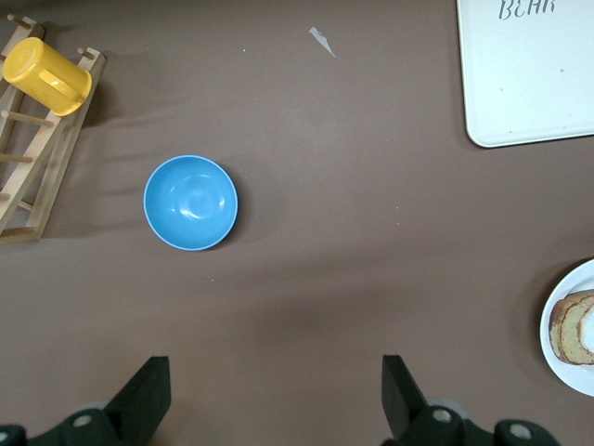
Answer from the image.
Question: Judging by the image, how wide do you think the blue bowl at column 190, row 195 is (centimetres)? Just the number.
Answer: 13.2

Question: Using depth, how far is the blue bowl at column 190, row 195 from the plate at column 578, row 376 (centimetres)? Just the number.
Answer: 65.3

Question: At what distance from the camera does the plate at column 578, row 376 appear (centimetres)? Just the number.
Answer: 54.4

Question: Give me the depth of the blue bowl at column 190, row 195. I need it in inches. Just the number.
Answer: 21.5

